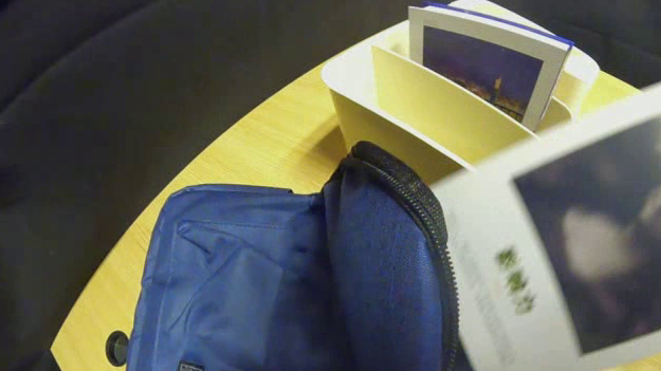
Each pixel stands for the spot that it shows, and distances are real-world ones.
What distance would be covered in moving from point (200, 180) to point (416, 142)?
342mm

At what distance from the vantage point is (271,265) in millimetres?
319

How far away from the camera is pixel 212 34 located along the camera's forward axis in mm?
386

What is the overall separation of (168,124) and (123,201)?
138mm

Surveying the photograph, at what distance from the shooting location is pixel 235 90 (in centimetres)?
50.2

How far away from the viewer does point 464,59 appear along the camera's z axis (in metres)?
0.326

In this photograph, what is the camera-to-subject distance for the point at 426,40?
34.3cm

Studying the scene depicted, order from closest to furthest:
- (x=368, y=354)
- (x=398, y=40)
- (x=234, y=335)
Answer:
(x=368, y=354) < (x=234, y=335) < (x=398, y=40)

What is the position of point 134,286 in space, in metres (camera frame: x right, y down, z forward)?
(-0.286, 0.139, 0.405)

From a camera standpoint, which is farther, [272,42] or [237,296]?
[272,42]

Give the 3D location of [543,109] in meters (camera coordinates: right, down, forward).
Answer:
(0.207, -0.102, 0.292)

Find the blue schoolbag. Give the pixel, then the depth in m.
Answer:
(227, 320), 0.294 m

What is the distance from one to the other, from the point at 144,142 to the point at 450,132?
15.38 inches

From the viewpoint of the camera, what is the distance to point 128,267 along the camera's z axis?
1.400 feet

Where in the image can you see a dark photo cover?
(619, 236)

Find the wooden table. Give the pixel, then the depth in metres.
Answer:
(249,151), 0.511 metres

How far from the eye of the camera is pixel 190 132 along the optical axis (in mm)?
483

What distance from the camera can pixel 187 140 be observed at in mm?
487

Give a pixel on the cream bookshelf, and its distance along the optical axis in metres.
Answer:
[418, 114], 0.395 metres

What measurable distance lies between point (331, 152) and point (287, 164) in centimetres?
6.5
